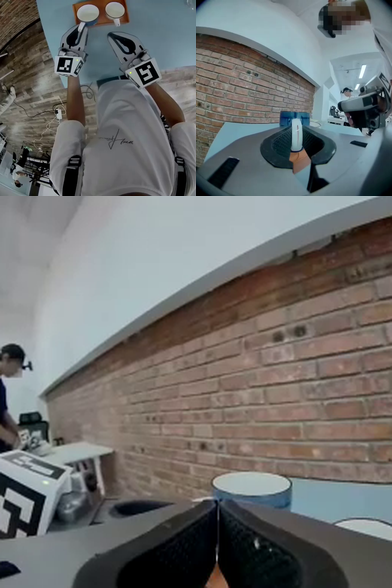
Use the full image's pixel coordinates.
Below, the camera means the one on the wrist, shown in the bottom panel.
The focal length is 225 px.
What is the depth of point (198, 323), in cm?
86.2
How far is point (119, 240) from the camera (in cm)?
101.3
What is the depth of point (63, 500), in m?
0.15
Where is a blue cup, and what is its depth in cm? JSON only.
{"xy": [249, 490], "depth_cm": 18.9}
